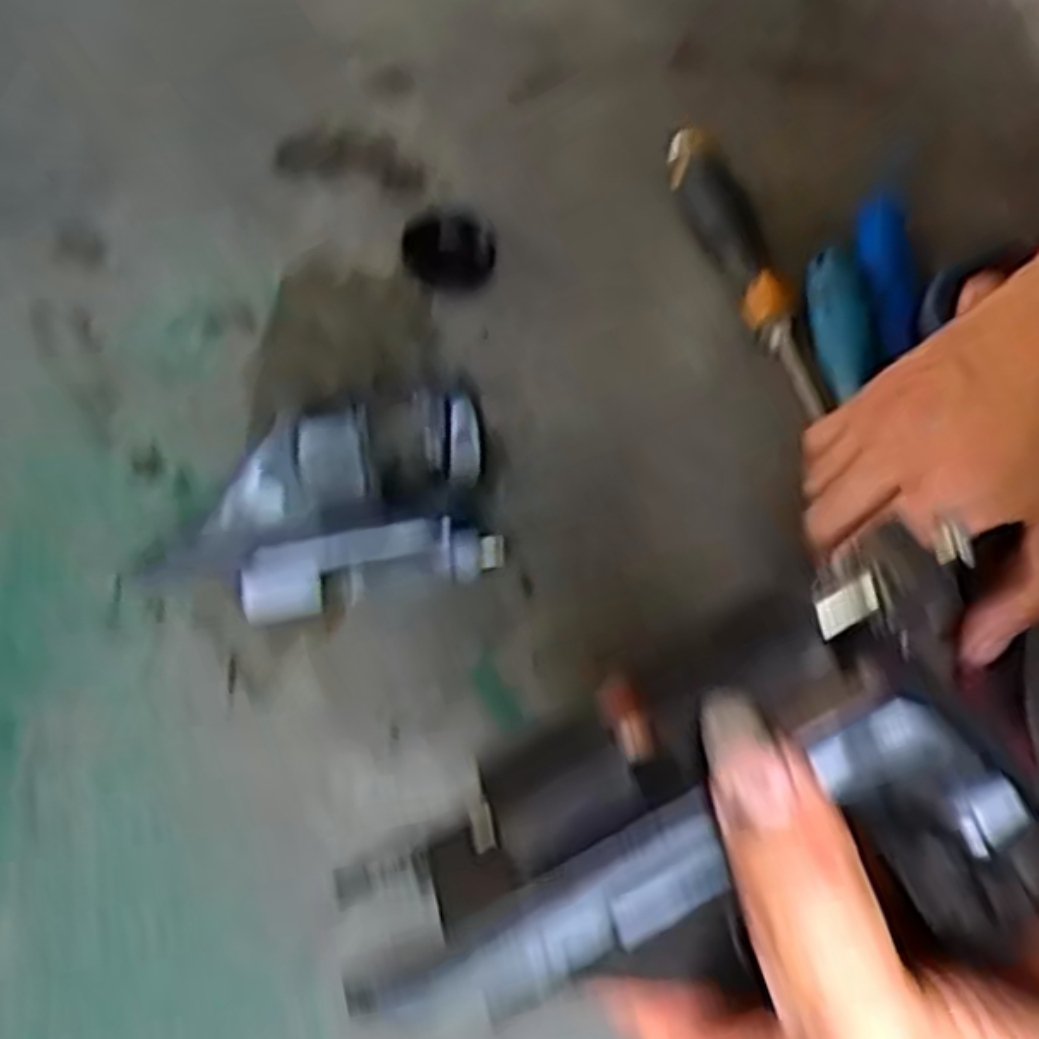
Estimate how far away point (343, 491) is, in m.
0.378
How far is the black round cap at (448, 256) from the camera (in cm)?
52.6
